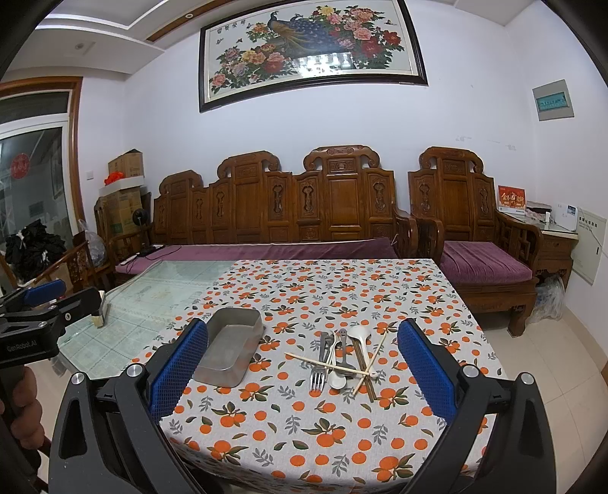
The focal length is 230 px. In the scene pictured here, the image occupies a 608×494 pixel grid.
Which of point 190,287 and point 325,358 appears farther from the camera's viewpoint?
point 190,287

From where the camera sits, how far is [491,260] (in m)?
0.950

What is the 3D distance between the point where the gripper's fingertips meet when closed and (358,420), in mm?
298

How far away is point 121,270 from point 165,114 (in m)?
1.499

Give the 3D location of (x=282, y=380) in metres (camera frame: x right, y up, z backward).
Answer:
(-0.038, -0.237, -0.404)

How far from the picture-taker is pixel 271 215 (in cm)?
165.5

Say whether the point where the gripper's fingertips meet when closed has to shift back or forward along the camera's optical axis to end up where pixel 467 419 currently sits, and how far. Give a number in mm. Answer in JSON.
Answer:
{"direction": "back", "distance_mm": 87}

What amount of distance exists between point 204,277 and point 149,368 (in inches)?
35.62

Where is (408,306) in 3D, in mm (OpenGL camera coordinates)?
(291, -137, -589)

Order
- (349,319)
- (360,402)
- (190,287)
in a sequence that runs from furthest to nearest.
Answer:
(190,287) → (349,319) → (360,402)

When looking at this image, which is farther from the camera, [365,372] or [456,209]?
[456,209]

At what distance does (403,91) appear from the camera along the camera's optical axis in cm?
123.6

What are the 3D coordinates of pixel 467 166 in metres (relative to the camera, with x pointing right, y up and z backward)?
(1.162, 0.634, -1.260)

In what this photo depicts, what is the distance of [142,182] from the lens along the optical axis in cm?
183.9

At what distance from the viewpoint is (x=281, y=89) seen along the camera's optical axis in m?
1.415

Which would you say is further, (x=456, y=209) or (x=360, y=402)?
(x=456, y=209)

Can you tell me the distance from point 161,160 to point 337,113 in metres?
1.662

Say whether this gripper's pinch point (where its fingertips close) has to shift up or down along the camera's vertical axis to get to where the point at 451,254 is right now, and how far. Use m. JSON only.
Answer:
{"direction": "up", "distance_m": 0.046}

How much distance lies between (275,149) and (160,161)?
1206mm

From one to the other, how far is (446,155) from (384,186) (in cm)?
52.8

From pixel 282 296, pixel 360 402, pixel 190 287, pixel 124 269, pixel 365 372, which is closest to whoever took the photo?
pixel 360 402

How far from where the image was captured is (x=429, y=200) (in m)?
1.389

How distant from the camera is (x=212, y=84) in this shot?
147.4 centimetres

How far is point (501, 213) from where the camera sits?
116.8 cm

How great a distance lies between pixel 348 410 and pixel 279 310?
36.6 centimetres

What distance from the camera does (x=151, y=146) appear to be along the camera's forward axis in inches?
71.07

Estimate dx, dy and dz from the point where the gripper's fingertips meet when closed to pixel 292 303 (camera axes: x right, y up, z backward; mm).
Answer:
(-31, -99, -541)
